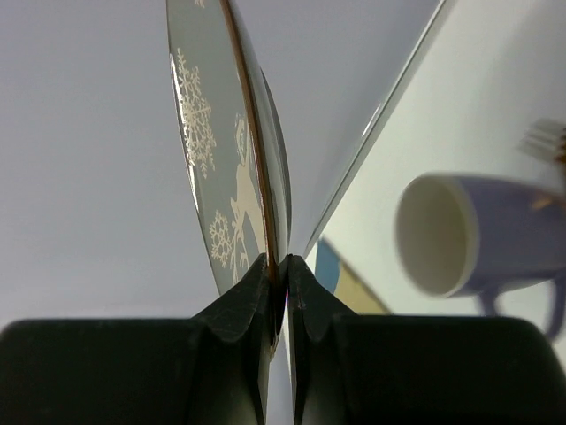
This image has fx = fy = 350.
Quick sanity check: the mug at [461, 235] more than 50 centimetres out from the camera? no
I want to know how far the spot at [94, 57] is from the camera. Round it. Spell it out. thirty-eight centimetres
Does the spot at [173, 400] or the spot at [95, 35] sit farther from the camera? the spot at [95, 35]
